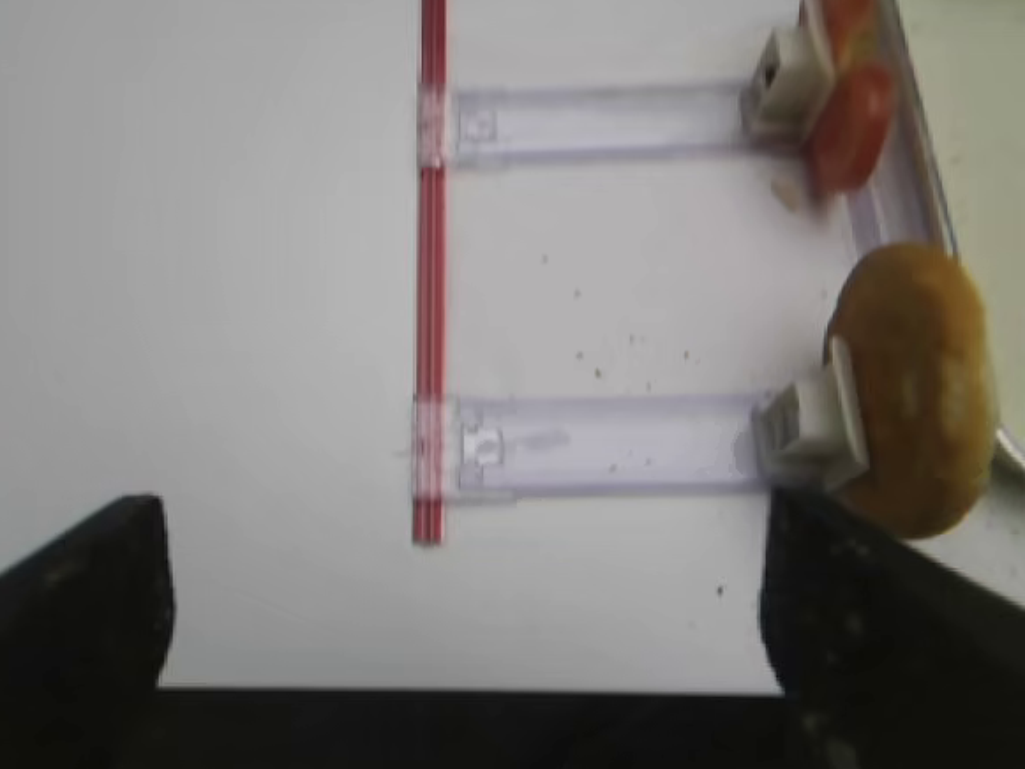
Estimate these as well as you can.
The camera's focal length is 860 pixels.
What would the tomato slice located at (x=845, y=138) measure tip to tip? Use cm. Approximately 4.7 cm.
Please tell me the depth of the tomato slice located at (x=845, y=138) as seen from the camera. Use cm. Approximately 29.7 cm.
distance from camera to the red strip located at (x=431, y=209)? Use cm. Approximately 34.6 cm.
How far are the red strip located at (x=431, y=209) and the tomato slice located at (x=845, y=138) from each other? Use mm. Approximately 152 mm.
